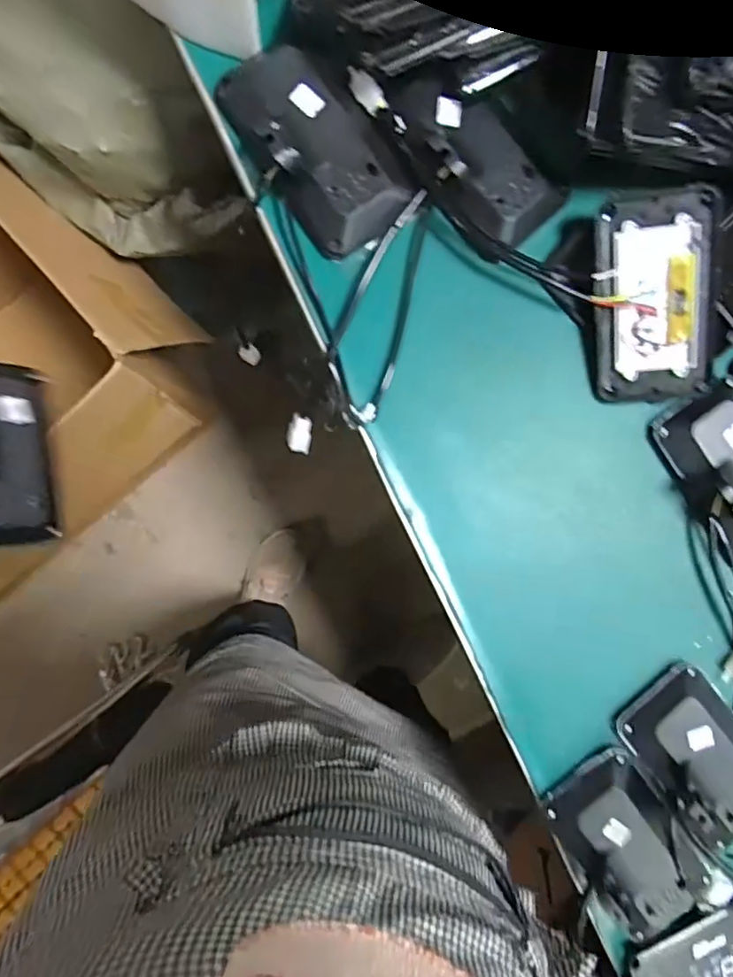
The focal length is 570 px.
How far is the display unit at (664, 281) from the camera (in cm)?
46.3
